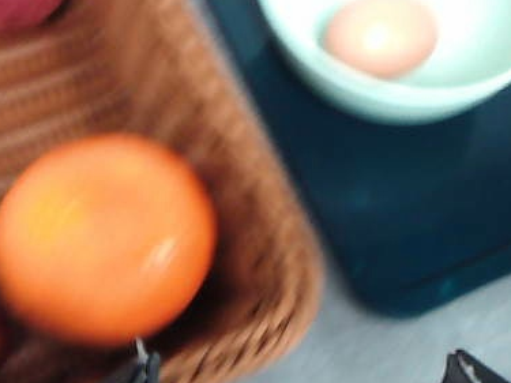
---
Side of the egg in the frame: right.
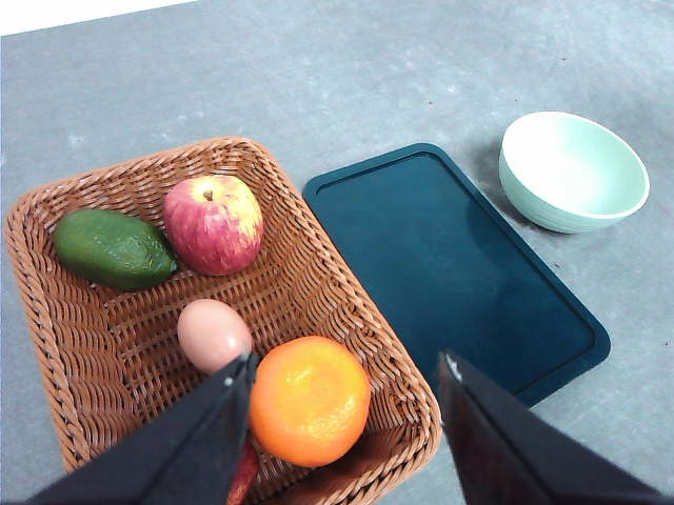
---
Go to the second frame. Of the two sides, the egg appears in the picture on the left.
